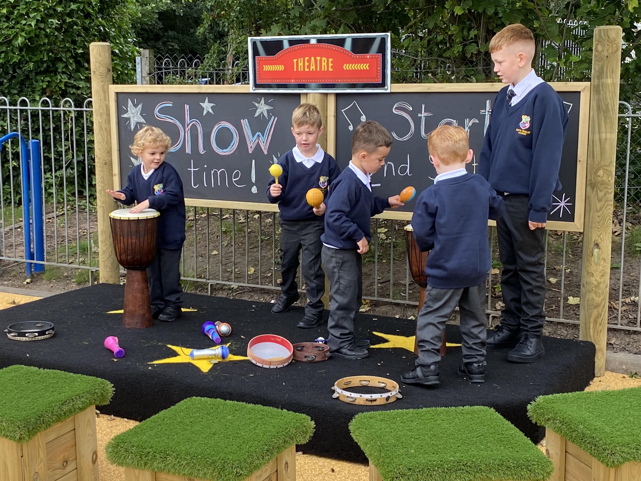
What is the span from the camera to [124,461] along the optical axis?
10.2 ft

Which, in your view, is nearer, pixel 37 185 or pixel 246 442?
pixel 246 442

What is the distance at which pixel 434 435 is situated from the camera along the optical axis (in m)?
3.23

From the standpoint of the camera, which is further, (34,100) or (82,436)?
(34,100)

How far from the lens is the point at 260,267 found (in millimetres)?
7083

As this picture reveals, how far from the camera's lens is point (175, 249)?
5.68 meters

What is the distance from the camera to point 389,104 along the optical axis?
573 cm

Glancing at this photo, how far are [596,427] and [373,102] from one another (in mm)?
3198

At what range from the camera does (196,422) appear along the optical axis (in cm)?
339

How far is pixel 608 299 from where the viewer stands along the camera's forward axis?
5.60m

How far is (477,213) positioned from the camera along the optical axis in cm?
420

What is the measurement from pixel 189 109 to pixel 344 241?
7.68 feet

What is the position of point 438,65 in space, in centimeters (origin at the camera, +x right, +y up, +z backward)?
(122, 181, -796)

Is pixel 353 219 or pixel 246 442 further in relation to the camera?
pixel 353 219

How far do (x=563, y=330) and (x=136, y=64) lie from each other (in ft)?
23.8

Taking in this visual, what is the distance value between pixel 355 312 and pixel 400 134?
1.49 metres

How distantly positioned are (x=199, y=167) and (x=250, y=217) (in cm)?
324

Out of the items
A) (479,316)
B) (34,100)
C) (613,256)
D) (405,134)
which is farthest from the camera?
(34,100)

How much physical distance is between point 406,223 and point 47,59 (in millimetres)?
6553

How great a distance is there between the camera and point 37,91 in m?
11.0

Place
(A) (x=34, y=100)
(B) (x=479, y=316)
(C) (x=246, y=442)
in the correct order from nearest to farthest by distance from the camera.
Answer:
(C) (x=246, y=442), (B) (x=479, y=316), (A) (x=34, y=100)

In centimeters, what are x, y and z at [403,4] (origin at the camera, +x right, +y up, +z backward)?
(89, 253, -819)

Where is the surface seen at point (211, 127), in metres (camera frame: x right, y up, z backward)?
(-0.91, 0.94, -6.34)
